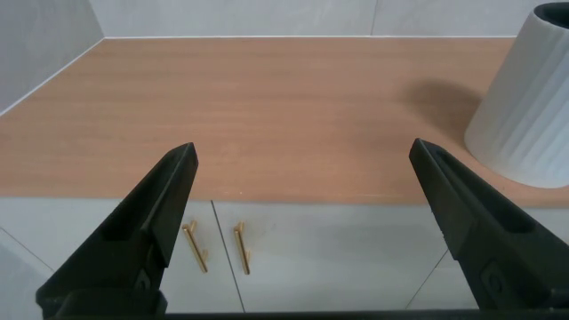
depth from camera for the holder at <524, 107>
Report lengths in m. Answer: approx. 0.353 m
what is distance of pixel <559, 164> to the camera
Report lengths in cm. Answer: approx. 36.7 cm
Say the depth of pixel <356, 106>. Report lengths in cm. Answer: approx. 55.5 cm
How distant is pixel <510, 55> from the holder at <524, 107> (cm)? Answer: approx. 7.1 cm
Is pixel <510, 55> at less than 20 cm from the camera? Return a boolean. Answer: false
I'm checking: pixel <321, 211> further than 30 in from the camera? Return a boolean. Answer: false
